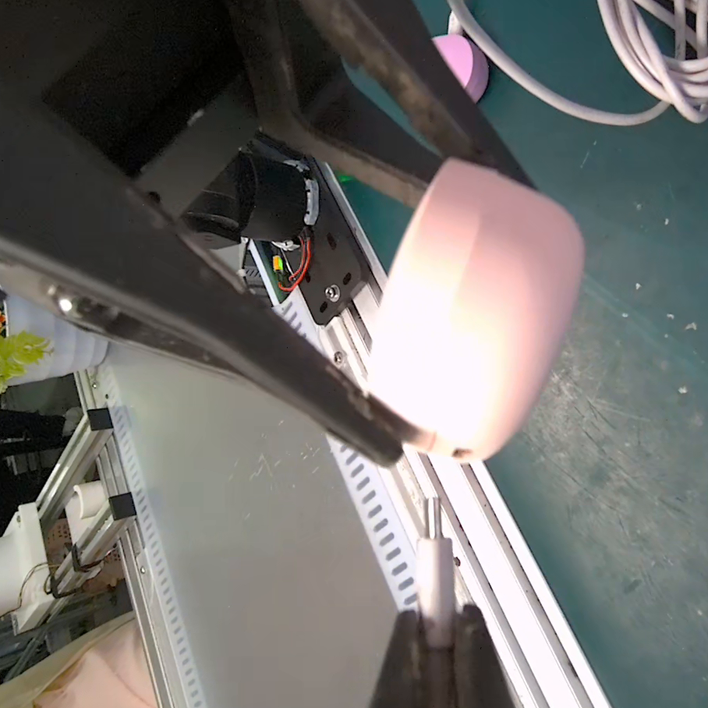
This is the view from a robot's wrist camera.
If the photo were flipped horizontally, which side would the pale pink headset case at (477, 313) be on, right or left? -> left
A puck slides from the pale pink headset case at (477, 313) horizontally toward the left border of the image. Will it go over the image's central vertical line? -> yes
